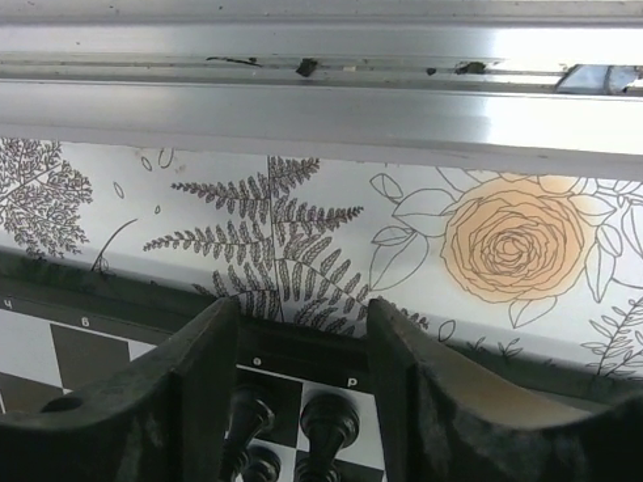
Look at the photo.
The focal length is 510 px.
The spot at pixel x=79, y=12: how much farther than the spot at pixel x=169, y=345?
A: 6 cm B: 3 cm
=> A
In terms of depth, which comes first from the camera: the aluminium rail at x=300, y=113 or the spot at pixel x=20, y=355?
A: the aluminium rail at x=300, y=113 B: the spot at pixel x=20, y=355
=> A
Need to know if the spot at pixel x=147, y=371 is further from the camera than the spot at pixel x=358, y=397.
A: Yes B: No
=> B
Next, the distance between the spot at pixel x=147, y=371 and the aluminium rail at x=300, y=113.
A: 13 cm B: 9 cm C: 20 cm D: 30 cm
=> B
From the camera, how far is the spot at pixel x=253, y=375?
A: 17 cm B: 71 cm C: 35 cm D: 146 cm
=> A
How far apart are the spot at pixel x=358, y=397 and the spot at pixel x=169, y=345 in real space, point to point?
A: 2 cm B: 8 cm C: 3 cm D: 5 cm
=> B
Quick check: how far is the spot at pixel x=79, y=12 from the spot at pixel x=20, y=355?
A: 27 cm B: 13 cm C: 18 cm
=> B
